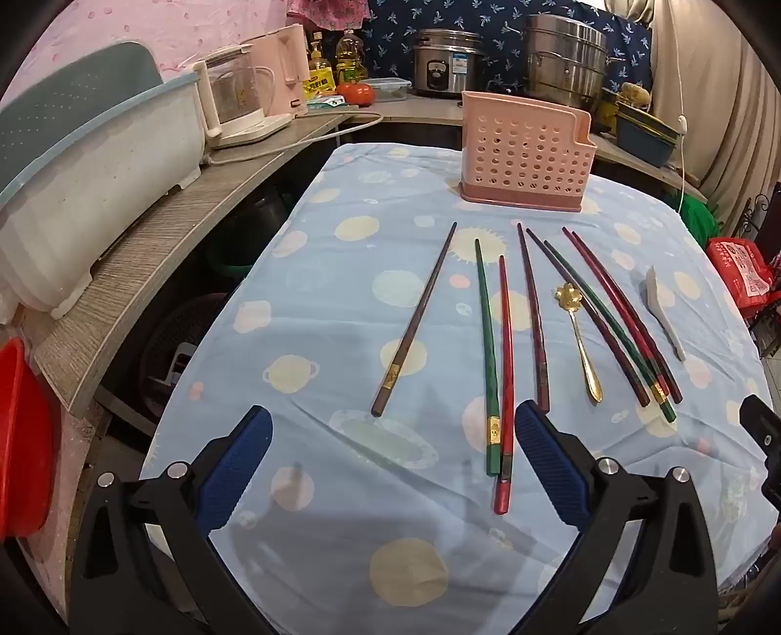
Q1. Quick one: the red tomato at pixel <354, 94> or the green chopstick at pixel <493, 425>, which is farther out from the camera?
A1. The red tomato.

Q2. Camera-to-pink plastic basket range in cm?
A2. 30.8 centimetres.

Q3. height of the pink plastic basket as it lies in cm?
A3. 13.9 centimetres.

